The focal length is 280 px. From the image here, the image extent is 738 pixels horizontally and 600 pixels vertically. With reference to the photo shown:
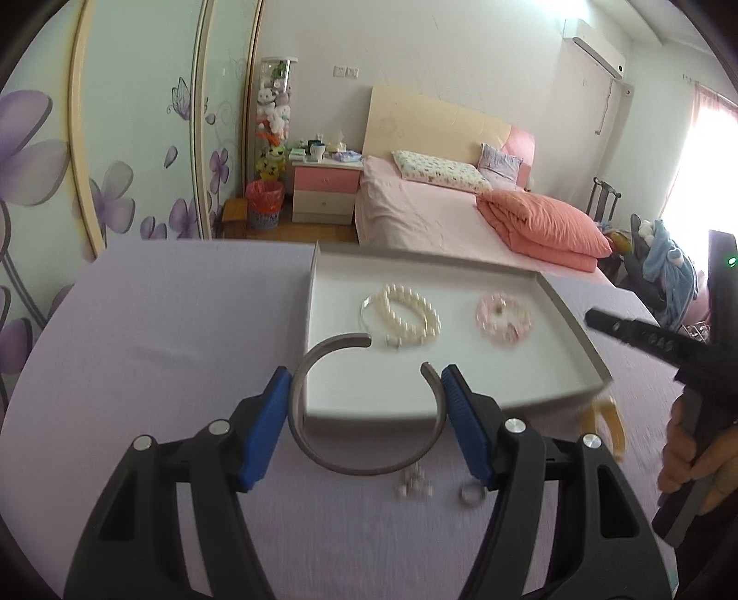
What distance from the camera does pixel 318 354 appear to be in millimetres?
128

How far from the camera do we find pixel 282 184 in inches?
68.12

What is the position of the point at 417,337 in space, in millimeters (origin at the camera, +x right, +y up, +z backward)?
(48, -35, -269)

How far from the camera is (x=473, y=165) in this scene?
2009 mm

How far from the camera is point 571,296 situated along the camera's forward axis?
41.1 cm

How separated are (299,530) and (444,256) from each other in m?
0.327

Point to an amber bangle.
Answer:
[609, 424]

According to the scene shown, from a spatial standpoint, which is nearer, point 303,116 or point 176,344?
point 176,344

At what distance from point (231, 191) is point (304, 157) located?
54.7 centimetres

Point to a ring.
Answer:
(470,496)

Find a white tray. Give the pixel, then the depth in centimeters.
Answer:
(572, 318), 30.0 centimeters

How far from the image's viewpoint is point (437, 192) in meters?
1.562

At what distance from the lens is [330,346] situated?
0.129 metres

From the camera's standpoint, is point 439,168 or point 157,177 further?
point 439,168

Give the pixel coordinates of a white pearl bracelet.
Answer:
[408,315]

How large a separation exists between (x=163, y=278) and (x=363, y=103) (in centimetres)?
200.0

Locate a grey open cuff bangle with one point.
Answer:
(323, 454)

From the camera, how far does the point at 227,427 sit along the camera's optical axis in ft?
0.223

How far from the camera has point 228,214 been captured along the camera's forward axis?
57.61 inches

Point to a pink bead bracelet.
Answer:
[502, 318]

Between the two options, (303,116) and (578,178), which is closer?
(303,116)

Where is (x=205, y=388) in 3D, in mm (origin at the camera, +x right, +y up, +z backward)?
(-131, -70, -193)

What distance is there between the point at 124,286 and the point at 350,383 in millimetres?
297
